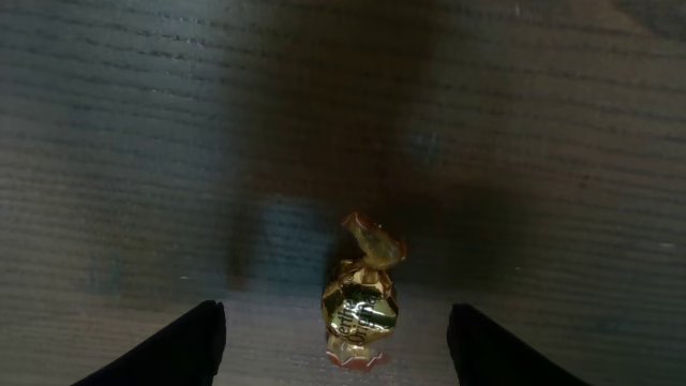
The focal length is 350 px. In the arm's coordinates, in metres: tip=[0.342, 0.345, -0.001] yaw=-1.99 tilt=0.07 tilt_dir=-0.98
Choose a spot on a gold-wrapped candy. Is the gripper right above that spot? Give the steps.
Gold-wrapped candy: at (359, 306)
Spot straight below the gripper: (342, 304)
Error right in the image ≈ 0.005 m
Error up in the image ≈ 0.004 m
Image right, in the arm's axes = (cos(yaw), sin(yaw)) = (cos(-1.99), sin(-1.99)) = (-0.407, -0.913)
Image up, in the arm's axes = (-sin(yaw), cos(yaw)) = (0.913, -0.407)
Move = error right × image right + error up × image up = 0.005 × (-0.407, -0.913) + 0.004 × (0.913, -0.407) = (0.002, -0.006) m
Target = tip + move = (0.342, 0.345) + (0.002, -0.006) = (0.344, 0.339) m
Distance to move = √(0.002² + (-0.006)²) = 0.006 m
Lined up (within 0.02 m)? 0.006 < 0.02, so yes
